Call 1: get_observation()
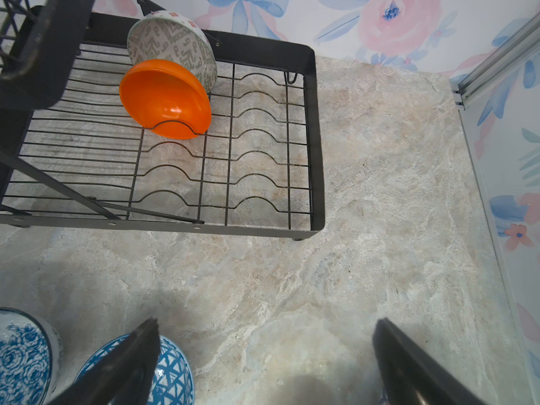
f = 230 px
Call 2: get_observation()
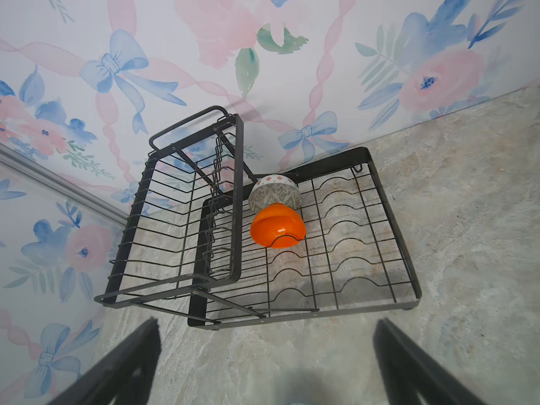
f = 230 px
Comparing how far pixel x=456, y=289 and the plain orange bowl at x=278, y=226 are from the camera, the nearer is pixel x=456, y=289.
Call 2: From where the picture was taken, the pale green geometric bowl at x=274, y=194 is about 46.1 cm away.
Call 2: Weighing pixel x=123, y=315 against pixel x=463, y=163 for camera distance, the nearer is pixel x=463, y=163.
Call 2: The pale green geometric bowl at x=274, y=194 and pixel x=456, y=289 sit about 33.2 cm from each other.
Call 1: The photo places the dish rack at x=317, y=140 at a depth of 33.1 cm.
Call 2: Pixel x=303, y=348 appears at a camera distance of 40.1 cm.
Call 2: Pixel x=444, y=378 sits 6.7 cm from the camera.
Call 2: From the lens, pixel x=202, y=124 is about 52.4 cm away.
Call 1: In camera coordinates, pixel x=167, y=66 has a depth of 26.0 cm.
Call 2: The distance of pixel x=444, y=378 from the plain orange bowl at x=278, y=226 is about 41.7 cm.
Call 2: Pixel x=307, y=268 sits 44.4 cm from the camera.
